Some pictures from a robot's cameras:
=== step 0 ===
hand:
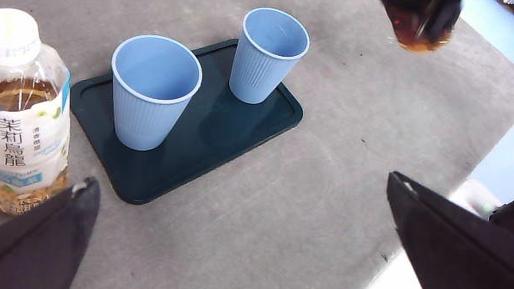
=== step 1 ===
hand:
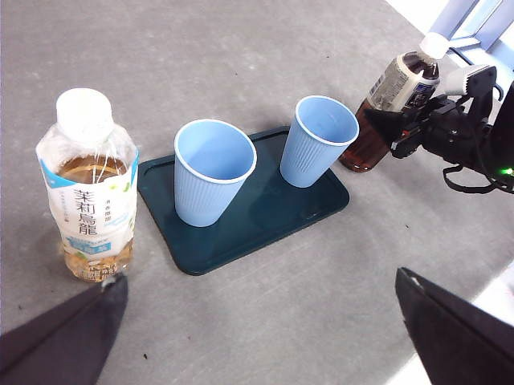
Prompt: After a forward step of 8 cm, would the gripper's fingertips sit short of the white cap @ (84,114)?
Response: yes

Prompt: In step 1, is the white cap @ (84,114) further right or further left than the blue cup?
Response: left

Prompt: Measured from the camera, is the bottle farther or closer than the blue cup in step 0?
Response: closer

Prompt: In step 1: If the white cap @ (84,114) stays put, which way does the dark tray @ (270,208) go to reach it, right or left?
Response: left

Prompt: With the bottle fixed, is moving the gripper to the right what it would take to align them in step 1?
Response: no

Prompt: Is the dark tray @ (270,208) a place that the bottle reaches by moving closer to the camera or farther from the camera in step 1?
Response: farther

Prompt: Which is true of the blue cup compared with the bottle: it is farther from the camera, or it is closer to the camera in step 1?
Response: farther

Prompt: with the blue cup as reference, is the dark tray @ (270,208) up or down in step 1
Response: down

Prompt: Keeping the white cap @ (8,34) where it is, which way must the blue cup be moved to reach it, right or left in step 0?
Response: left

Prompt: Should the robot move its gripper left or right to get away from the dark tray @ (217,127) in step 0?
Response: right

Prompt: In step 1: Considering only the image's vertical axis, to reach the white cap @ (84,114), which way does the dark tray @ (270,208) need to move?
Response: up

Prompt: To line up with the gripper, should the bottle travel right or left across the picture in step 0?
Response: right

